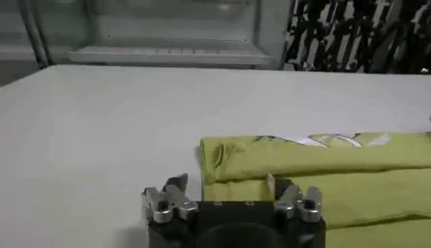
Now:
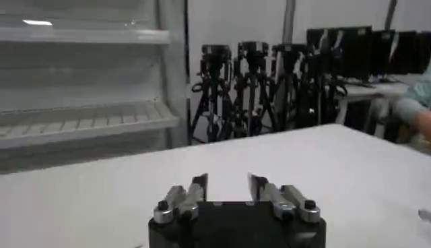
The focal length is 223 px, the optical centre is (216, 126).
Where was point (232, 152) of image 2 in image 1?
[337, 80]
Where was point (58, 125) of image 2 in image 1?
[166, 50]
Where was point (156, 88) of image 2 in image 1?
[248, 28]
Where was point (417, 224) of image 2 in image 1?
out of view
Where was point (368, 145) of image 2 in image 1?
out of view
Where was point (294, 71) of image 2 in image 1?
[413, 20]
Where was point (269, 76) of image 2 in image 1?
[375, 25]
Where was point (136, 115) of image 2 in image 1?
[229, 50]
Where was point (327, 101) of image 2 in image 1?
out of view
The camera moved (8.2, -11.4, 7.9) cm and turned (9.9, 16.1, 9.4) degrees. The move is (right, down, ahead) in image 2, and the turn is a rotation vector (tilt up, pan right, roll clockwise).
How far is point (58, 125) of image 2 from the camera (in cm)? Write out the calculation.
Same point in image 1: (166, 50)
Lens distortion: small
Without the rotation = (166, 50) rotated by (-9.9, -16.1, -9.4) degrees = (88, 100)
Disparity in x = 88 - 58 = 30 px
Pixels from centre = 88 - 216 = -128 px
Depth = (focal length * move right - pixels from centre * move ahead) / disparity = (223 * 8.2 - (-128) * 7.9) / 30 = (1828.6 - (-1011.2)) / 30 = 2839.8 / 30 = 94.7 cm
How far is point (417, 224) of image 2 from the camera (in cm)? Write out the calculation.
Same point in image 1: out of view, so can't triangulate
Depth by eye: about 33.4 cm
